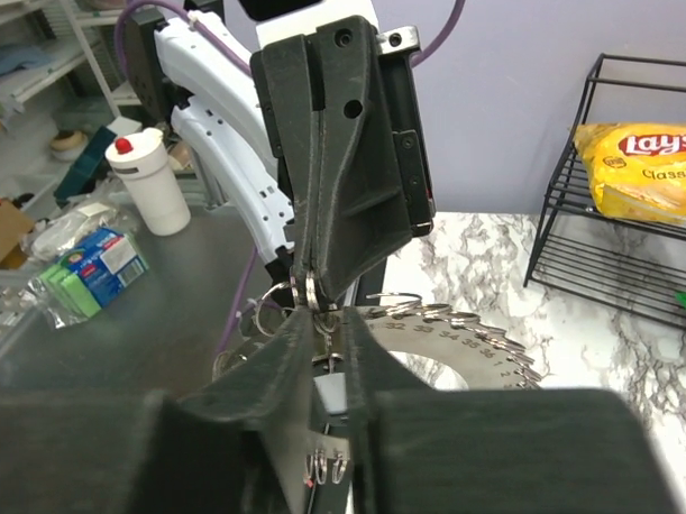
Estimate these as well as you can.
1. Estimate how far the spot at pixel x=165, y=3 lies from the spot at pixel x=409, y=342 in the physical scene.
1. 218 millimeters
2. 115 millimeters
3. 786 millimeters
4. 414 millimeters
4. 414 millimeters
2. Estimate how far the spot at pixel x=448, y=340 lies from the spot at pixel x=194, y=432 in the physical scene.
1. 456 millimeters
2. 249 millimeters
3. 136 millimeters
4. 74 millimeters
3. 136 millimeters
3. Estimate how far the spot at pixel x=621, y=226 lies from the spot at pixel x=185, y=250 in the physical scene.
1. 332 millimeters
2. 1450 millimeters
3. 694 millimeters
4. 3031 millimeters
3. 694 millimeters
